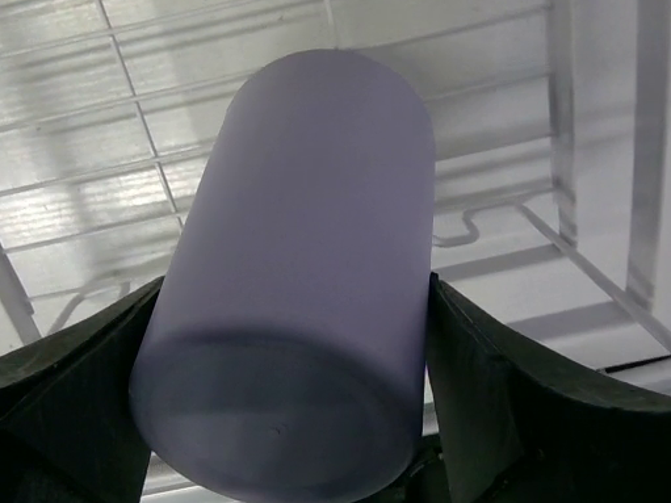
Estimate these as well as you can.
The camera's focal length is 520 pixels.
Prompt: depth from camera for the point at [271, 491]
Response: 12.0 cm

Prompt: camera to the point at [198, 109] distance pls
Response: 24.8 cm

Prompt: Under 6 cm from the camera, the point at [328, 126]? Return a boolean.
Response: False

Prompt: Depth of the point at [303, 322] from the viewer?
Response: 9.6 cm

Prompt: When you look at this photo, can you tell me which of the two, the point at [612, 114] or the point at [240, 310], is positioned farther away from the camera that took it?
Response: The point at [612, 114]

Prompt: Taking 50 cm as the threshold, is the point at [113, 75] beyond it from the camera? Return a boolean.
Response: False

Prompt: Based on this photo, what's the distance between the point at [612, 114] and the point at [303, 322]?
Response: 24.5 cm

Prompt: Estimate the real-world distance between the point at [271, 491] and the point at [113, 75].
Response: 20.3 cm

